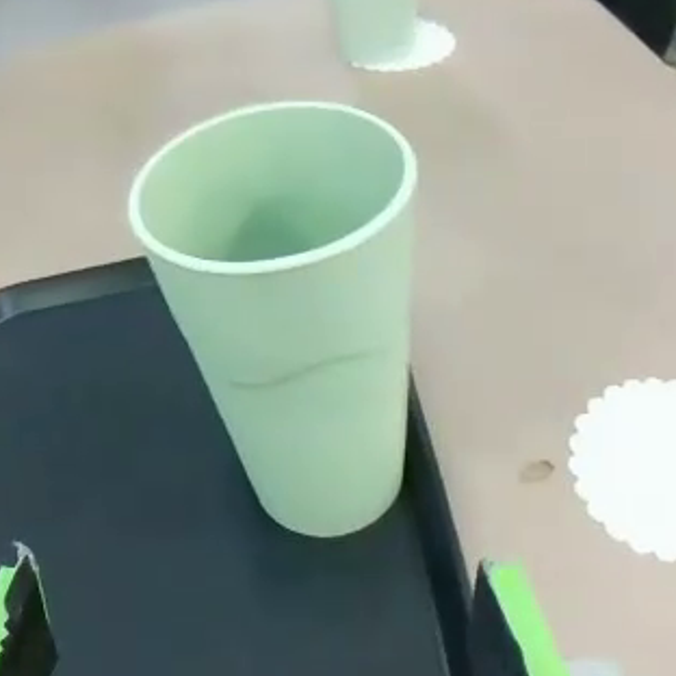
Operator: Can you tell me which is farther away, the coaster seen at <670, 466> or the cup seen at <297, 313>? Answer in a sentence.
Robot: It would be the coaster.
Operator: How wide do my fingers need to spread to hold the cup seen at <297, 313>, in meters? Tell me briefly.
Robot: 0.073 metres
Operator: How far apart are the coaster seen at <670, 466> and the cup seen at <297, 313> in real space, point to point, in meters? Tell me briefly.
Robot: Roughly 0.207 metres in a straight line.
